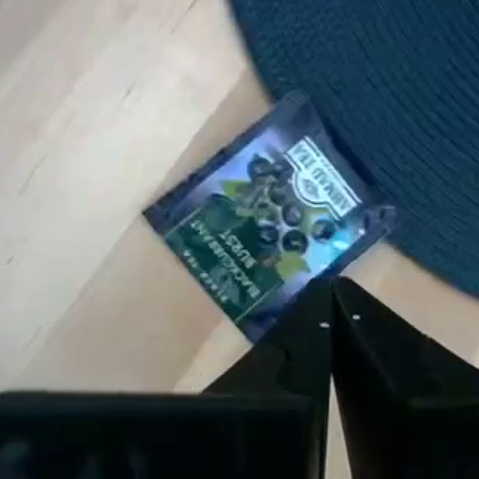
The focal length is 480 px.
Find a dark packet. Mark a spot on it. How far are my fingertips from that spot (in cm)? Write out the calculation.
Where the fingertips would meet: pixel (331, 302), depth ≈ 11.0 cm
Dark packet: pixel (276, 213), depth ≈ 17.7 cm
Ahead = object depth − fingertip depth = 17.7 − 11.0 = 6.7 cm
Right of the fingertips ≈ -1.4 cm
Down from the fingertips ≈ -2.1 cm
Distance = √(ahead² + right² + down²) = √(6.7² + (-1.4)² + (-2.1)²) = 7.2 cm
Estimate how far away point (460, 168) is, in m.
0.19
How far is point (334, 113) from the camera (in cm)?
18.7
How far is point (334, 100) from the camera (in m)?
0.19
